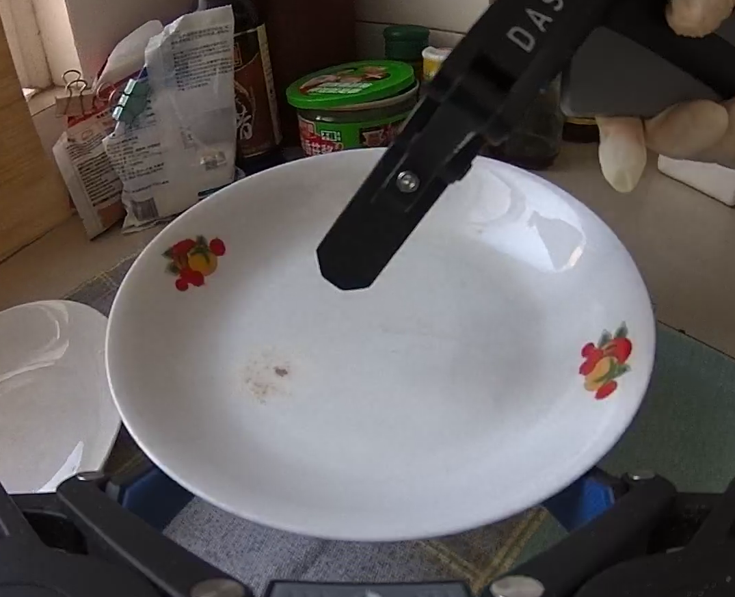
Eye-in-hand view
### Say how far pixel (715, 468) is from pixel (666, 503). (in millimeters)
about 154 millimetres

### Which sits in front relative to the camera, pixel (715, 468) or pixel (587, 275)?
pixel (587, 275)

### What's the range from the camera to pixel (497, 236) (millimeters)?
about 190 millimetres

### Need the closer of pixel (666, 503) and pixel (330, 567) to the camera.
pixel (666, 503)

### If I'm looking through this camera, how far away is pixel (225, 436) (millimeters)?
about 133 millimetres

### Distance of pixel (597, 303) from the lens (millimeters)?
about 148 millimetres

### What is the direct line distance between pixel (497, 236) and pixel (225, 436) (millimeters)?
about 123 millimetres

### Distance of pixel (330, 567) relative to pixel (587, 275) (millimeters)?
about 140 millimetres

